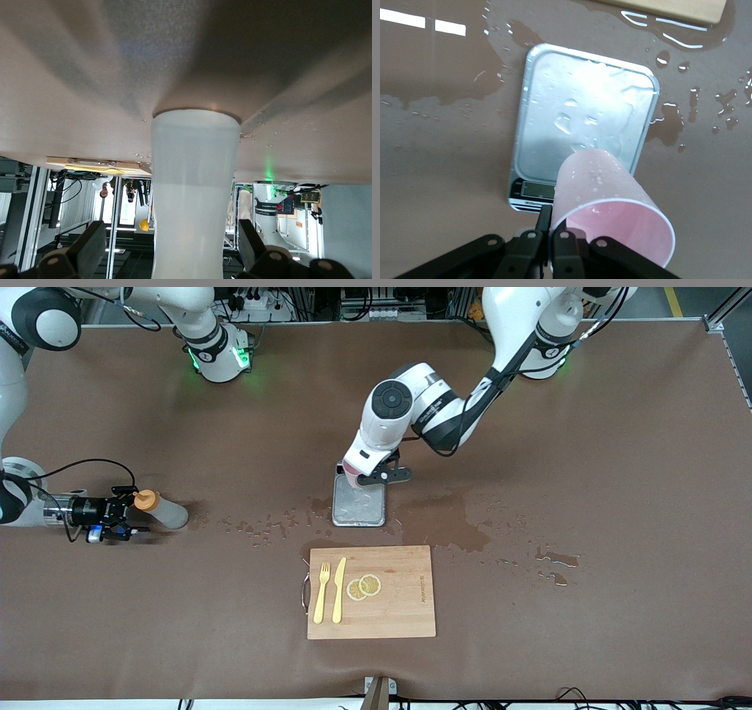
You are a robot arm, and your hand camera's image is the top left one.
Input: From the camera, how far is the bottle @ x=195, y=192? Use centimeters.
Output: Approximately 14.3 centimeters.
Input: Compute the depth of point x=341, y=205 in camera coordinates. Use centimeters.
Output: 176.5 centimeters.
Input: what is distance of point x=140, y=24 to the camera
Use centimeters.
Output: Looks like 7.4 centimeters.
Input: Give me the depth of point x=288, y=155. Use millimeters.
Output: Estimated at 320 millimeters.
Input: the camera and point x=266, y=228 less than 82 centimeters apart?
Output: no
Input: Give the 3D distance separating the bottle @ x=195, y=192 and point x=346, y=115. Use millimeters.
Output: 112 millimeters or so.
